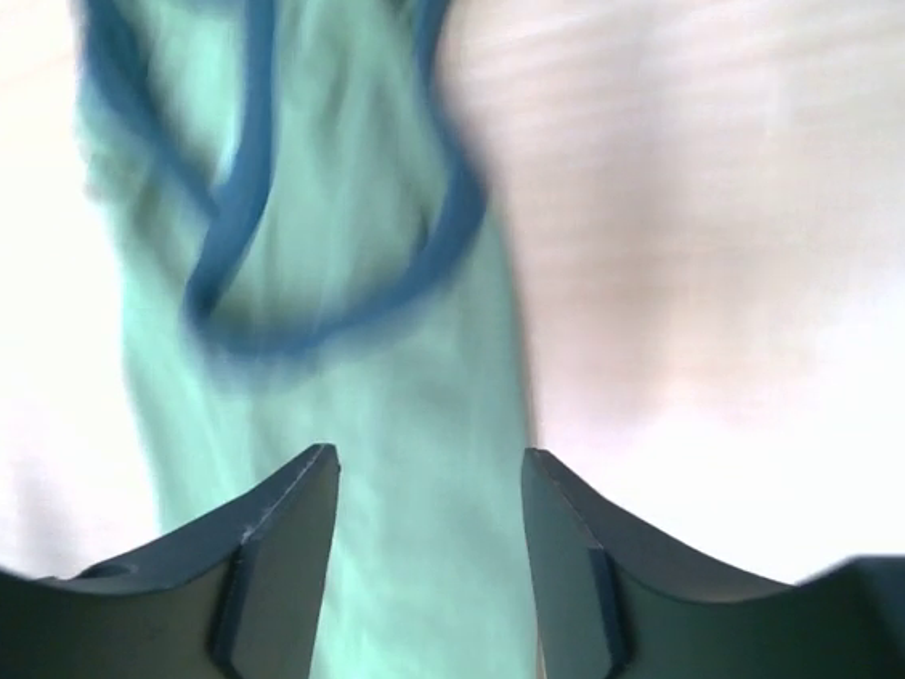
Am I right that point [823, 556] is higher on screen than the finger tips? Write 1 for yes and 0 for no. 0
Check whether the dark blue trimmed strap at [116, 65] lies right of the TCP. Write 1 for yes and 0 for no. 0
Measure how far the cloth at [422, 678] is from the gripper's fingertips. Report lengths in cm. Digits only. 16.8
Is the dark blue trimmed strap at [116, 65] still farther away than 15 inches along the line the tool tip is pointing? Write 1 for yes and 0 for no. 0
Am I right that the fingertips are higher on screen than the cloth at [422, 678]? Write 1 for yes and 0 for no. 1
